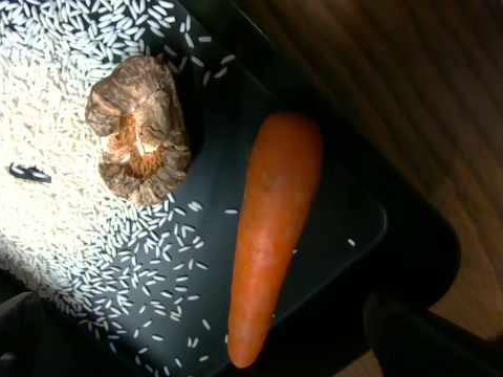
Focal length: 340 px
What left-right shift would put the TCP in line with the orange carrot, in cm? Right 3.3 cm
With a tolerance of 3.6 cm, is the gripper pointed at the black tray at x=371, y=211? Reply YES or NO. NO
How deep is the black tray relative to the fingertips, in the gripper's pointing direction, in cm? About 7.9 cm
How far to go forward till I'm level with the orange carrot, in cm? About 5.6 cm
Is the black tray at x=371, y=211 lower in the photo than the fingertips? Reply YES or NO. NO
